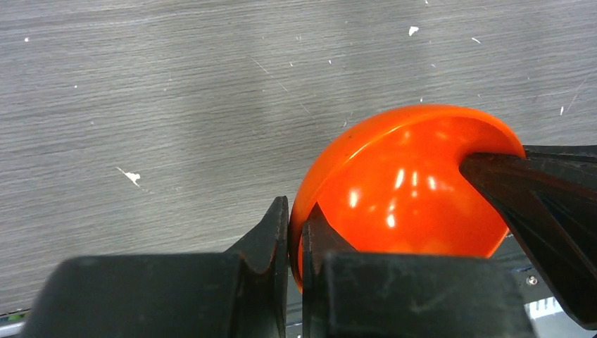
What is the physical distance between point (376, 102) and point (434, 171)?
0.458ft

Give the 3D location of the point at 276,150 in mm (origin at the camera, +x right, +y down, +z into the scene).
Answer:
(-20, -18, 273)

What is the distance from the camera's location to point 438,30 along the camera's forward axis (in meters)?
0.278

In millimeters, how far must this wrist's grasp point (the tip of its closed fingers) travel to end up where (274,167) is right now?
129

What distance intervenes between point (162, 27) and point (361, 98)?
0.178 meters

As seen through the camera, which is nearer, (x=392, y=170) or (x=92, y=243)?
(x=392, y=170)

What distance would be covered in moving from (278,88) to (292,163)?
0.219ft

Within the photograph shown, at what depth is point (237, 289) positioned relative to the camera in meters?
0.034

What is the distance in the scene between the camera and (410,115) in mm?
108

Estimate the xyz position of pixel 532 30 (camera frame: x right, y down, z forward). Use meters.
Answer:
(0.228, -0.136, 0.292)

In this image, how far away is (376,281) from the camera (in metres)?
0.032

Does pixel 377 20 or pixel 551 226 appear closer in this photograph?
pixel 551 226

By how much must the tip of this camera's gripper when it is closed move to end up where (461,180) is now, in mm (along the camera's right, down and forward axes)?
(86, -13, 6)

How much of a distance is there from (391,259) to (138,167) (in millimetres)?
267

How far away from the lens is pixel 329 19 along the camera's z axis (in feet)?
0.858

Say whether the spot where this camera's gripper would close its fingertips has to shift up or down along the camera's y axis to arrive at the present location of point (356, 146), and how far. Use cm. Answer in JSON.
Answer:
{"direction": "up", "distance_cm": 2.6}

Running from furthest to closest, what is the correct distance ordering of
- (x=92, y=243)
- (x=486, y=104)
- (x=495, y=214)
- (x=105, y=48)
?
(x=486, y=104) > (x=92, y=243) > (x=105, y=48) > (x=495, y=214)

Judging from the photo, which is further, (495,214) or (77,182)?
(77,182)

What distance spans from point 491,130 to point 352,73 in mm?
167

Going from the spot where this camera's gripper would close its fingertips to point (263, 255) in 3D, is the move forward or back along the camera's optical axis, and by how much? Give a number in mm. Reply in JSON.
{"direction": "back", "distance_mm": 69}

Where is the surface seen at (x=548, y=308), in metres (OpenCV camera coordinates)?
(0.288, 0.158, 0.347)

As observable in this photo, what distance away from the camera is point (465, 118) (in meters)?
0.123

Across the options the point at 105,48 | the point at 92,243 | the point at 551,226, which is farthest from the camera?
the point at 92,243

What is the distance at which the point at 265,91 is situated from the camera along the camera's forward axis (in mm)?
263

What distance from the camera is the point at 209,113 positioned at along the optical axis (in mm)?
259

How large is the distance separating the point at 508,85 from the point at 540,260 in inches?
9.24

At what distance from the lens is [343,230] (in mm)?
156
